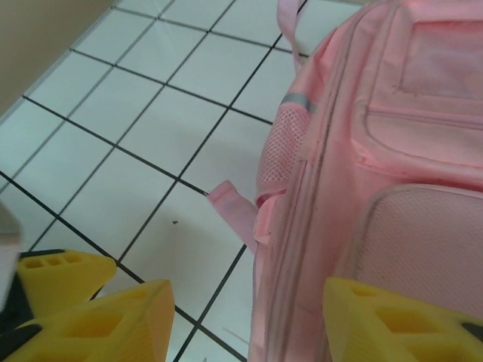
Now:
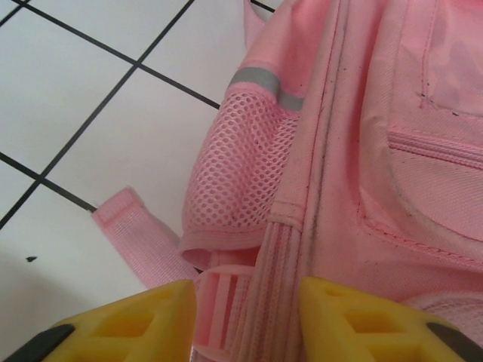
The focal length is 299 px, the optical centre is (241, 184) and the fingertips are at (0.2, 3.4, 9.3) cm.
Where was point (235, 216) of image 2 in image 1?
[281, 175]
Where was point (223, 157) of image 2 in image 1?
[273, 145]
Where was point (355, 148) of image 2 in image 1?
[349, 120]
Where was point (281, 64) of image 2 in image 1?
[310, 88]
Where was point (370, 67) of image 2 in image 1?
[361, 75]
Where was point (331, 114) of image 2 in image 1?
[334, 103]
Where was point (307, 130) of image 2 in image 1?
[319, 114]
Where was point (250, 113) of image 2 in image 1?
[289, 119]
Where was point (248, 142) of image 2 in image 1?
[289, 135]
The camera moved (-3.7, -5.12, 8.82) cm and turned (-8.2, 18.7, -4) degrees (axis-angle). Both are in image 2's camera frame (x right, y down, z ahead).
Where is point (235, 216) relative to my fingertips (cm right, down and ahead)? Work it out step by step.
Same point in image 1: (281, 175)
Lens distortion: small
Corrected for the turn = (281, 175) rotated by (8.2, -18.7, 4) degrees = (184, 130)
Disparity in y = 130 - 216 = -86 px
Pixels from centre = 130 - 184 = -54 px
Depth = (focal length × move down - pixels from centre × move ahead) / disparity = (299 × (-5.12) - (-54) × 8.82) / (-86) = (-1530.88 - (-476.28)) / (-86) = -1054.6 / (-86) = 12.3 cm
Right of the camera = (x - centre x) × depth / focal length = (235 - 241) × 12.3 / 299 = -0.2 cm
Down from the camera = (y - centre y) × depth / focal length = (216 - 184) × 12.3 / 299 = 1.3 cm
Offset = (right, down, depth) - fingertips = (-0.2, 1.3, 12.3) - (0.2, 3.4, 9.3) = (-0.4, -2.1, 3.0) cm
Would the fingertips close on that exact spot? no
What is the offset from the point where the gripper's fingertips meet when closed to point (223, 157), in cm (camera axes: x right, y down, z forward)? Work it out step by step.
Same point in image 1: (273, 145)
Lens distortion: small
Corrected for the turn = (273, 145) rotated by (8.2, -18.7, 4) degrees = (178, 98)
Disparity in y = 98 - 157 = -59 px
Pixels from centre = 98 - 184 = -86 px
Depth = (focal length × move down - pixels from centre × move ahead) / disparity = (299 × (-5.12) - (-86) × 8.82) / (-59) = (-1530.88 - (-758.52)) / (-59) = -772.36 / (-59) = 13.1 cm
Right of the camera = (x - centre x) × depth / focal length = (223 - 241) × 13.1 / 299 = -0.8 cm
Down from the camera = (y - centre y) × depth / focal length = (157 - 184) × 13.1 / 299 = -1.2 cm
Offset = (right, down, depth) - fingertips = (-0.8, -1.2, 13.1) - (0.2, 3.4, 9.3) = (-1.0, -4.6, 3.8) cm
Would the fingertips close on that exact spot? no
